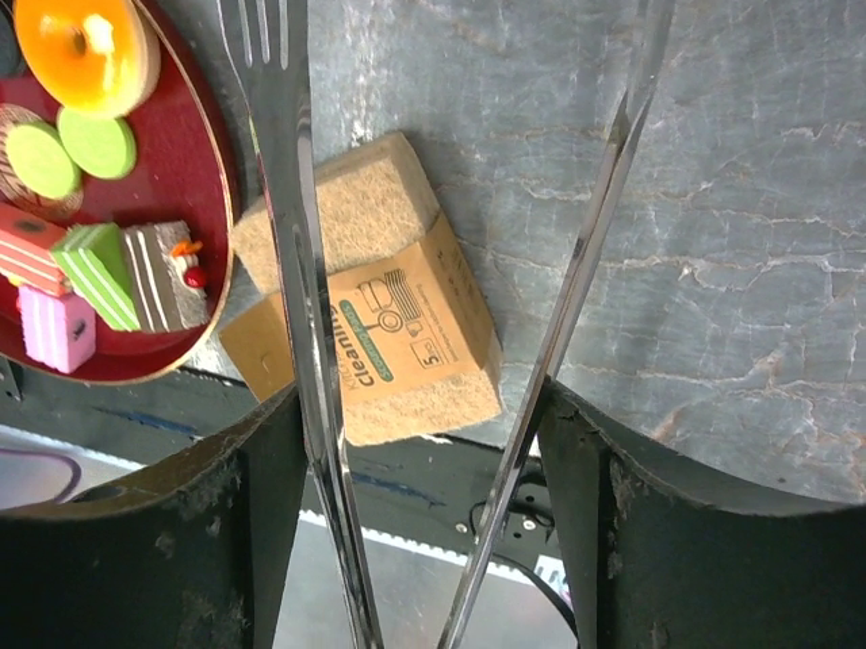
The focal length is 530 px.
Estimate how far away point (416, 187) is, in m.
0.254
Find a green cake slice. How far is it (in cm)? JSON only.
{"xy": [88, 253], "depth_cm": 30.4}
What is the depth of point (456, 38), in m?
0.248
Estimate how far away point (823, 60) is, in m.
0.222
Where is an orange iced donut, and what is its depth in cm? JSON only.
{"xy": [91, 50], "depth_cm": 25.2}
